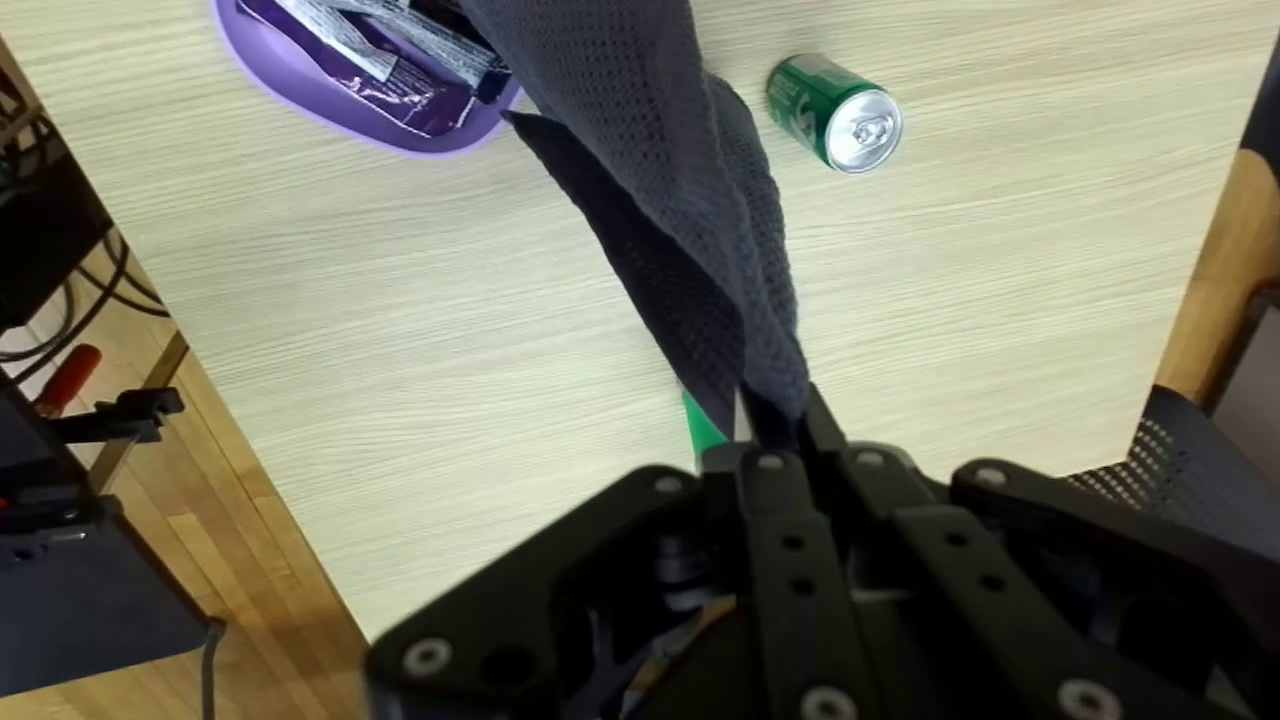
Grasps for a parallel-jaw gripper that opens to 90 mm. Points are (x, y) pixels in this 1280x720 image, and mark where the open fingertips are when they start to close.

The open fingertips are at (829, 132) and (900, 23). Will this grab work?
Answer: No

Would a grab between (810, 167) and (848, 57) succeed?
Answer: Yes

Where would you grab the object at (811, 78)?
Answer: [[806, 168], [879, 67]]

